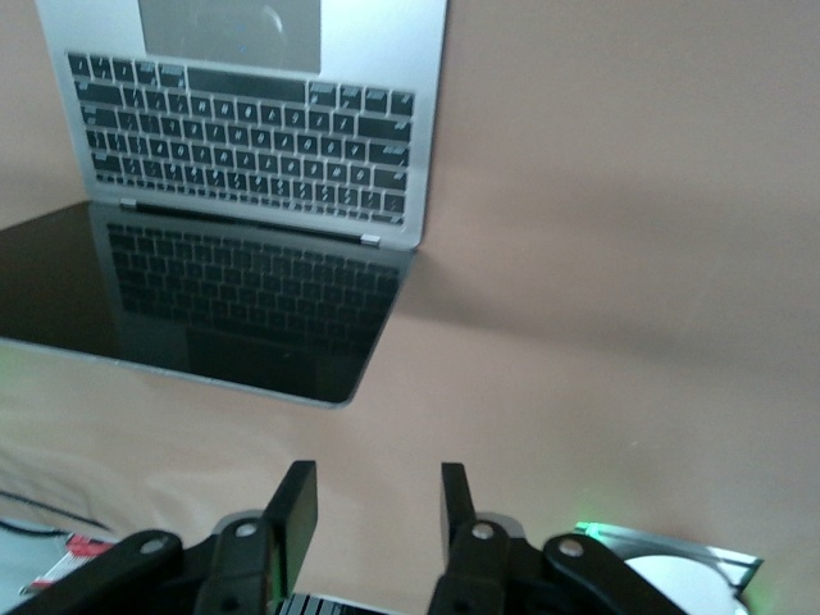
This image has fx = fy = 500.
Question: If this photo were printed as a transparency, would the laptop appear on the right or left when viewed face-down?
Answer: Right

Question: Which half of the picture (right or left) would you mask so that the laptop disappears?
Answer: Left

